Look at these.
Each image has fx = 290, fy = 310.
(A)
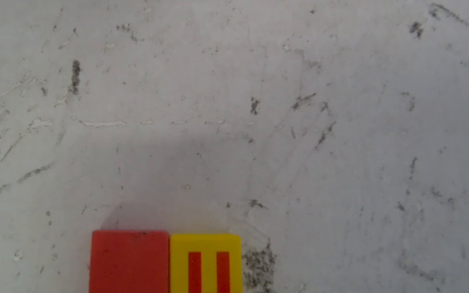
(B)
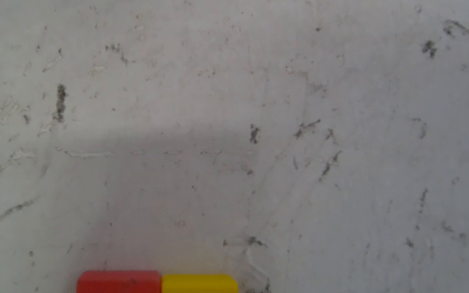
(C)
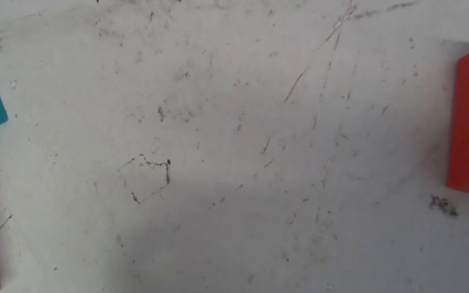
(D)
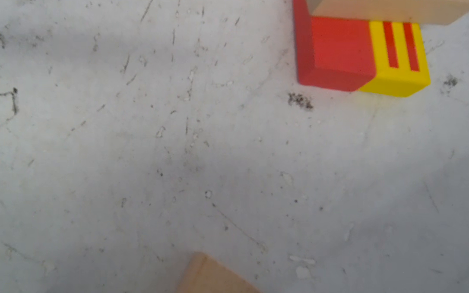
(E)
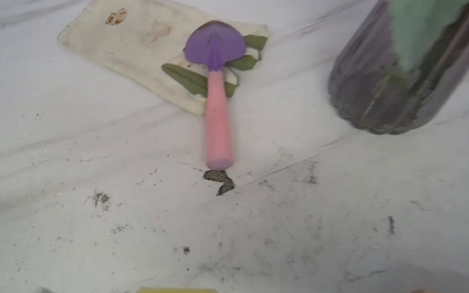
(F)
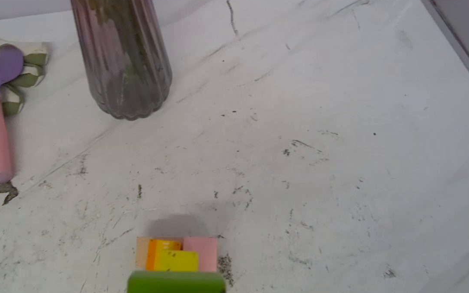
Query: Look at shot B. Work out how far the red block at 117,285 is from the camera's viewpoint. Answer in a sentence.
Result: The picture puts the red block at 117,285 at a depth of 0.09 m.
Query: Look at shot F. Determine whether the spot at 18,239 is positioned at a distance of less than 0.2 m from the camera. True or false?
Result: False
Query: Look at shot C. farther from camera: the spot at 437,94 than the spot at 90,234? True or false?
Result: True
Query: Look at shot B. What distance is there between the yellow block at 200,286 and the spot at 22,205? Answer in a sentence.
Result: distance from the yellow block at 200,286 to the spot at 22,205 is roughly 0.08 m
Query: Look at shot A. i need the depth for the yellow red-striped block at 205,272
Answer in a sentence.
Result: The yellow red-striped block at 205,272 lies at roughly 0.11 m from the camera.
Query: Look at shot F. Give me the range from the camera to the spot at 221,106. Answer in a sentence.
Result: The estimated depth of the spot at 221,106 from the camera is 0.37 m.
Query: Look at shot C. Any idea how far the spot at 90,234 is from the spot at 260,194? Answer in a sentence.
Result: In the real scene, the spot at 90,234 and the spot at 260,194 are separated by 0.08 m, point to point.
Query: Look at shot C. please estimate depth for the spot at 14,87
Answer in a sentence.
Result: The spot at 14,87 has a depth from the camera of 0.13 m.
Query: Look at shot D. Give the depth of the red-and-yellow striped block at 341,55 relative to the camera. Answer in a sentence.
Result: Relative to the camera, the red-and-yellow striped block at 341,55 sits at a depth of 0.14 m.
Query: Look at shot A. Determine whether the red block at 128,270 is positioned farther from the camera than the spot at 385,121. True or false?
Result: False
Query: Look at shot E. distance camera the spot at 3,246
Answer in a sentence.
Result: Looking through the camera, the spot at 3,246 is about 0.24 m away.
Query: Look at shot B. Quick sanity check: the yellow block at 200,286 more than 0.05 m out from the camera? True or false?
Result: True
